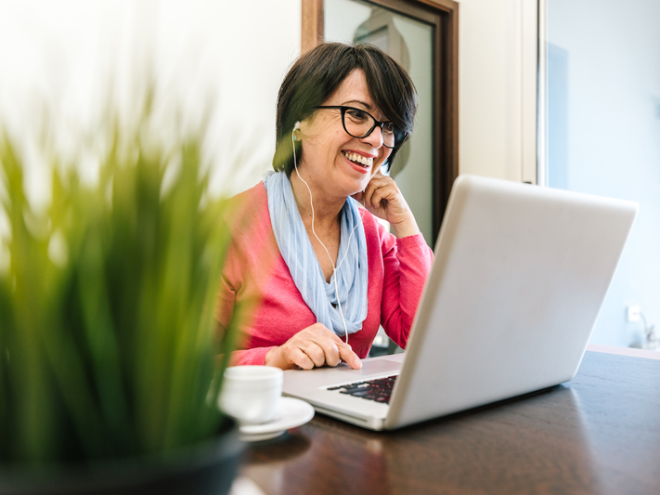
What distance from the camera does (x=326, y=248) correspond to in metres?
1.44

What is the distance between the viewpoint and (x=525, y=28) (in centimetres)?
270

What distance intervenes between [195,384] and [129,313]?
43 millimetres

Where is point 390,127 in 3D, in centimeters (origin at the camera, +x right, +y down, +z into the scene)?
(16, -33, 144)

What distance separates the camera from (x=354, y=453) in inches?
19.8

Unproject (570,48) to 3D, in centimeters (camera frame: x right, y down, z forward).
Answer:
(122, -101, 265)

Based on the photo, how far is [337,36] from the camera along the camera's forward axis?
7.72 ft

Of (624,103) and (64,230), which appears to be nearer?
(64,230)

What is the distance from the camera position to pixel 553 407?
0.66 meters

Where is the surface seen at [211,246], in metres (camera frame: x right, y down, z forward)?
(-0.05, 0.00, 0.24)

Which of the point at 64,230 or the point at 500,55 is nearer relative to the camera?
the point at 64,230

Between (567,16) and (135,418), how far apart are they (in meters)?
3.04

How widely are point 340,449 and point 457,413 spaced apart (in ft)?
0.60

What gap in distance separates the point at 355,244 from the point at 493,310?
86 cm

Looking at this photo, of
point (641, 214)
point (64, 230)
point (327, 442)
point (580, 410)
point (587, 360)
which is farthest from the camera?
point (641, 214)

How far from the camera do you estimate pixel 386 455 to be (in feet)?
1.62

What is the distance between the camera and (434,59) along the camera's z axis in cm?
284

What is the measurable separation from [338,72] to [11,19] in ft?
3.25

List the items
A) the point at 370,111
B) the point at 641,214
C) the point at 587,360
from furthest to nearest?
the point at 641,214, the point at 370,111, the point at 587,360

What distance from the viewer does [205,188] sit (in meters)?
0.23

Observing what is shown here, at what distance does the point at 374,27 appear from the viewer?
8.26ft

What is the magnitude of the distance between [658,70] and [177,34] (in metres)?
2.10

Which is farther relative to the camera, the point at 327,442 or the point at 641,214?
the point at 641,214
